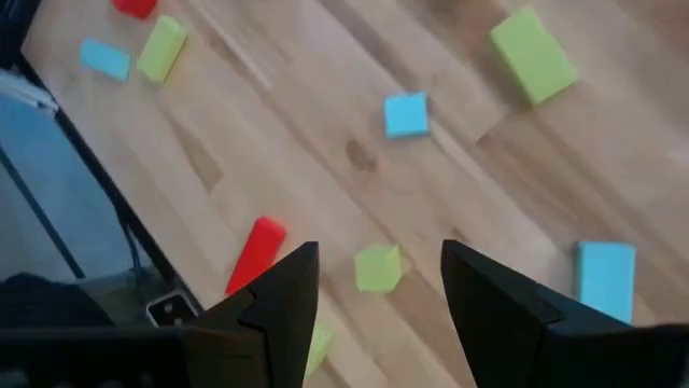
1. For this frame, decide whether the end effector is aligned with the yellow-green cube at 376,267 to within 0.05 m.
no
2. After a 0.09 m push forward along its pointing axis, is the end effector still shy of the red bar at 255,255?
yes
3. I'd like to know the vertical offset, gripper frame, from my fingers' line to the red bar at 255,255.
down: 0.115 m
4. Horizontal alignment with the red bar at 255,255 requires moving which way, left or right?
left
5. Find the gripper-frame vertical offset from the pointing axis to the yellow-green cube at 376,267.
down: 0.092 m
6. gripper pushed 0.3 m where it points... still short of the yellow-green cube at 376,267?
no
